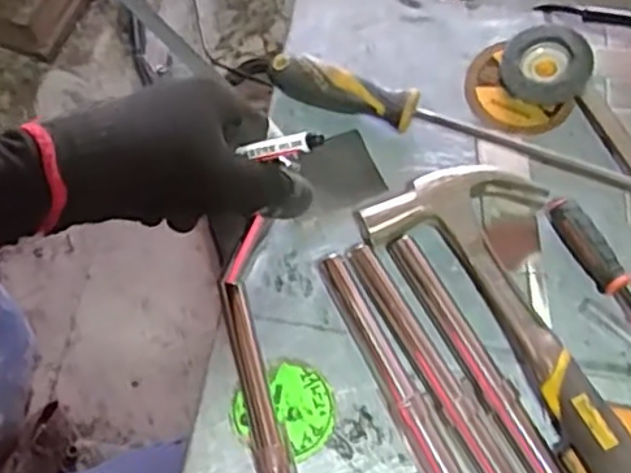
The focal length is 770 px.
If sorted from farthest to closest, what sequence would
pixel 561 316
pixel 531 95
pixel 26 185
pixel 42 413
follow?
pixel 42 413 → pixel 531 95 → pixel 561 316 → pixel 26 185

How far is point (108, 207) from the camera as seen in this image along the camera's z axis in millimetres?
434

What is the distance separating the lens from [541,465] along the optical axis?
18.56 inches

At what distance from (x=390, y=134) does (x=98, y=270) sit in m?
0.996

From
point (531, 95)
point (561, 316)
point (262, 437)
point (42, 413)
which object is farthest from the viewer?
point (42, 413)

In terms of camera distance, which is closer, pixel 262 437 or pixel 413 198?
pixel 262 437

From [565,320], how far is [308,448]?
193mm

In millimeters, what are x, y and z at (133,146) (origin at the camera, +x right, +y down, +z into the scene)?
(-98, -49, 413)

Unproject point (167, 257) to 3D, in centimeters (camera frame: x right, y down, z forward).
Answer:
(-27.9, 4.0, 145.1)

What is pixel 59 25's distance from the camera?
5.347 ft

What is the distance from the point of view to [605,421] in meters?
0.458

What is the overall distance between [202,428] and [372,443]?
111 mm

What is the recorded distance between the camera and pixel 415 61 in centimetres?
60.2

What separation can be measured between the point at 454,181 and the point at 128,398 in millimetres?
1036

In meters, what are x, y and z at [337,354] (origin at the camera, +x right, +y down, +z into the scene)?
(0.015, 0.079, 0.515)

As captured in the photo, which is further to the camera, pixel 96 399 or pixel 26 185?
pixel 96 399

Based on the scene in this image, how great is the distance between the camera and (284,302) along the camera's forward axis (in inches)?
20.96

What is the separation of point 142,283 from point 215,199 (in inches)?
40.92

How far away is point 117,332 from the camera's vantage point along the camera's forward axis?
4.696ft

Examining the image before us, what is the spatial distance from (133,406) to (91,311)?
0.192 m

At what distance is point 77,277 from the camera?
1453 mm

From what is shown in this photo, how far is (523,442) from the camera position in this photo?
475mm

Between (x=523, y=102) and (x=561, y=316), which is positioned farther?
(x=523, y=102)
